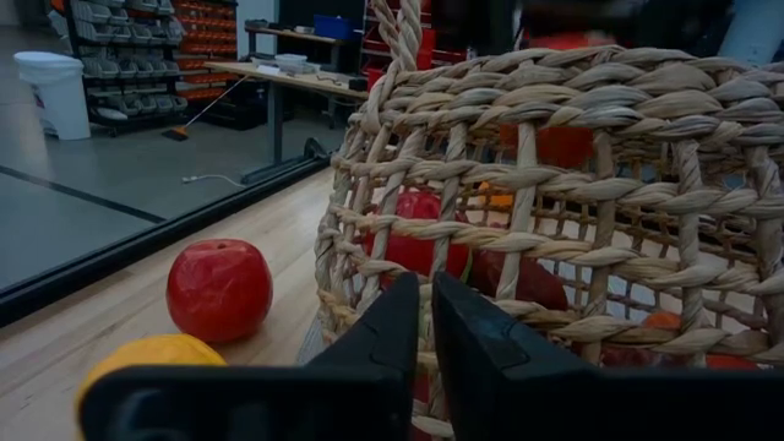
The scene depth at the glossy red tomato @ (218, 288) is 12 in.
The width across the glossy red tomato @ (218, 288) works out to 3 in.
